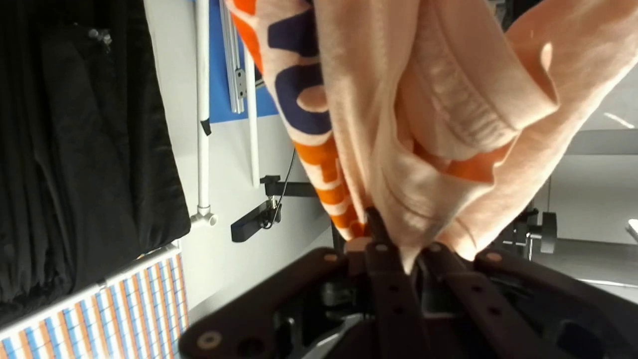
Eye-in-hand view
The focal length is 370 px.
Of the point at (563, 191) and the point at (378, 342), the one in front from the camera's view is the point at (378, 342).
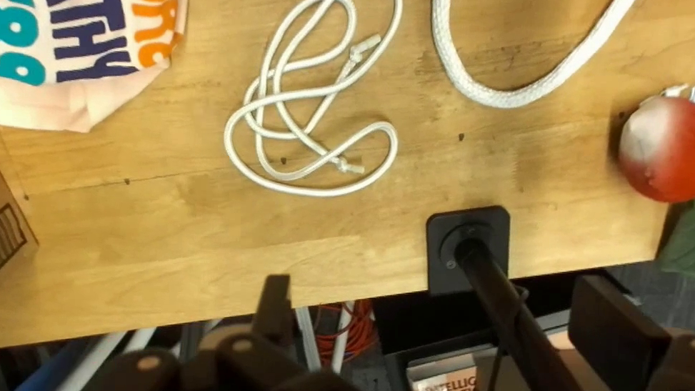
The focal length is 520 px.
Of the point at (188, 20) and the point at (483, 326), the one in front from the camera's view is the point at (188, 20).
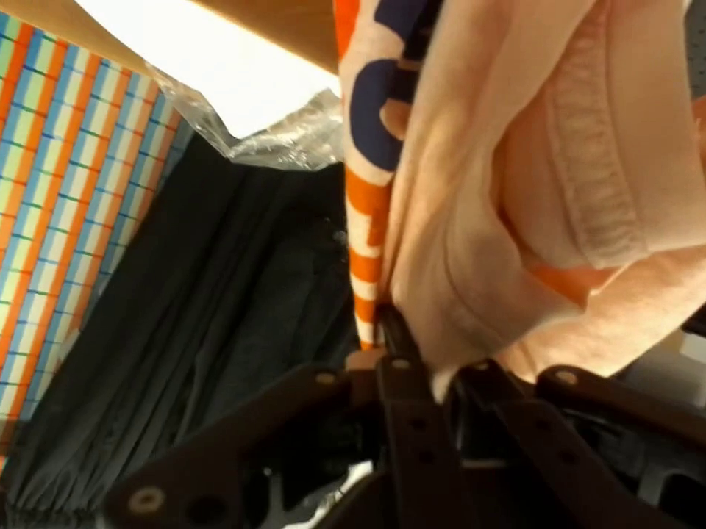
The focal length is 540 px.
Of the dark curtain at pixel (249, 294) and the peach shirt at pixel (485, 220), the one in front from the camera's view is the peach shirt.
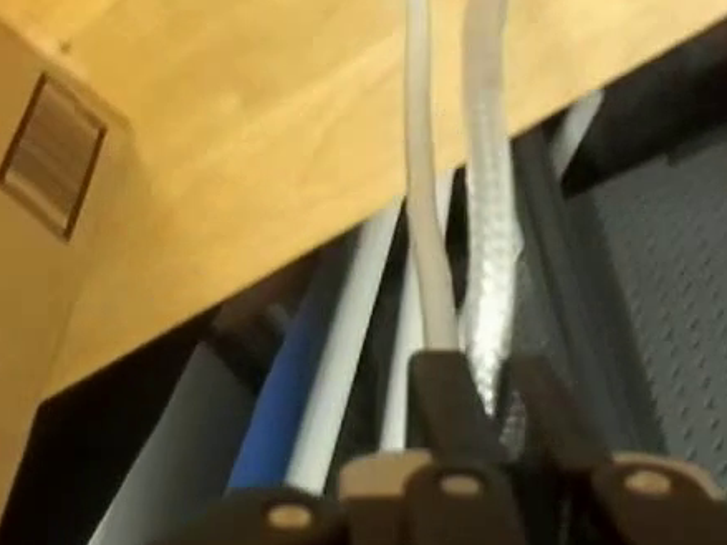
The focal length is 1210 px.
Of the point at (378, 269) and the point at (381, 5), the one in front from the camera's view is the point at (381, 5).
